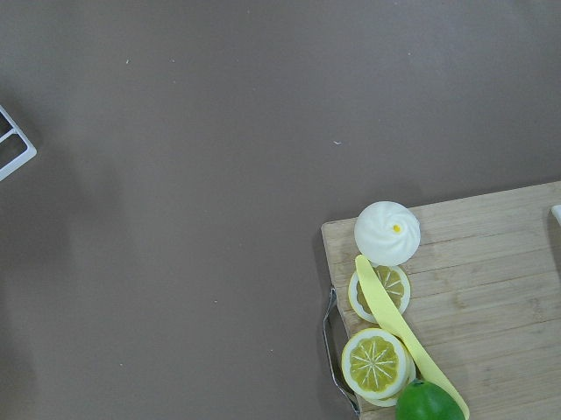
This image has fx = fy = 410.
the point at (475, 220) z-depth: 40 centimetres
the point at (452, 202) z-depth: 40 centimetres
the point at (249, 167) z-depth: 41 centimetres
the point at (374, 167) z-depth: 42 centimetres
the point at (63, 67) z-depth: 42 centimetres
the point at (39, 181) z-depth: 40 centimetres
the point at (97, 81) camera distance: 42 centimetres
